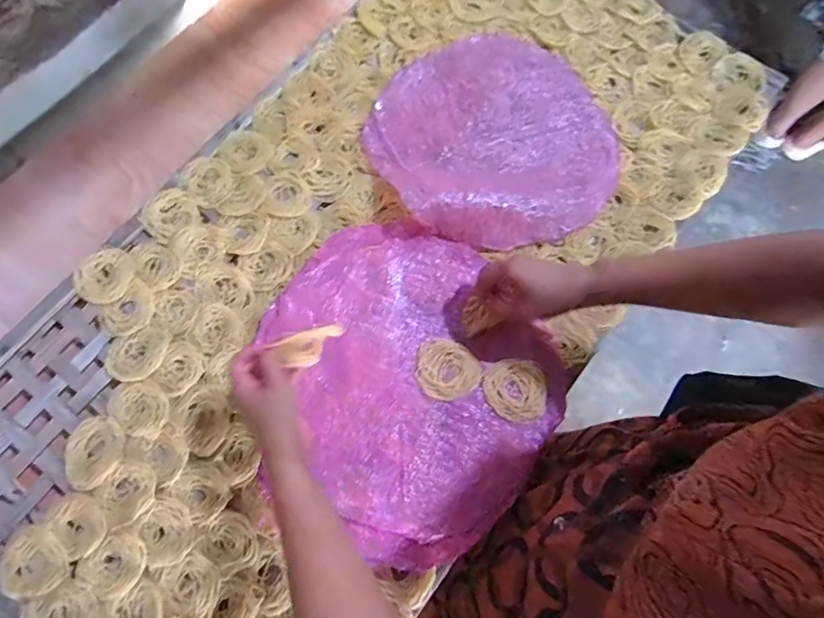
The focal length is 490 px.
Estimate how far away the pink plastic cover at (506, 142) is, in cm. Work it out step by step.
Opposite edges: (362, 142), (619, 143)
Actual size ~ 35.9 cm
Apparent size = sqrt((619 - 362)**2 + (143 - 142)**2) = 257 px
Depth = focal length * actual size / apparent size = 490 * 35.9 / 257 = 68.4 cm
